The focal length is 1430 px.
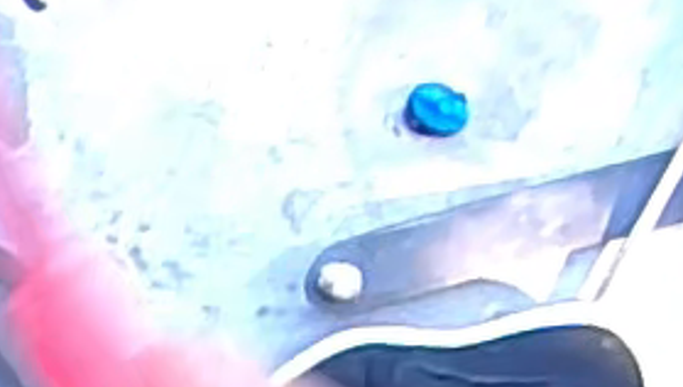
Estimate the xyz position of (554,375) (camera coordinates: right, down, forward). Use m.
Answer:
(0.135, 0.116, 0.907)

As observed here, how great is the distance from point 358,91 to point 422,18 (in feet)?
0.225

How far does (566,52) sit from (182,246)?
303mm

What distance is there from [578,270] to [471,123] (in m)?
0.129

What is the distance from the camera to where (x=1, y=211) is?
0.954 meters

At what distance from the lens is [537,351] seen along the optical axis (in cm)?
92.8

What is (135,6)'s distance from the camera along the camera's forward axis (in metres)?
0.969

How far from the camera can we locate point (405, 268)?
96.9 cm

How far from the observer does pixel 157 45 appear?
3.172ft

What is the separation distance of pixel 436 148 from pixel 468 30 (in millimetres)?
85

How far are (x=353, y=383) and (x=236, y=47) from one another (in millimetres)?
238

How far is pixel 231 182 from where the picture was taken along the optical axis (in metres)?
0.972

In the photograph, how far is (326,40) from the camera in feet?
3.170

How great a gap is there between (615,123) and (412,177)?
14.9cm

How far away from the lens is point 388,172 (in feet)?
3.275

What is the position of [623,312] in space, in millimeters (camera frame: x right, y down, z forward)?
(199, 84, 1015)

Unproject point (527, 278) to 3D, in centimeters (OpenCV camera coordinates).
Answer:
(12.9, 5.9, 99.7)

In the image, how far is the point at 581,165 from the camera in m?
1.010
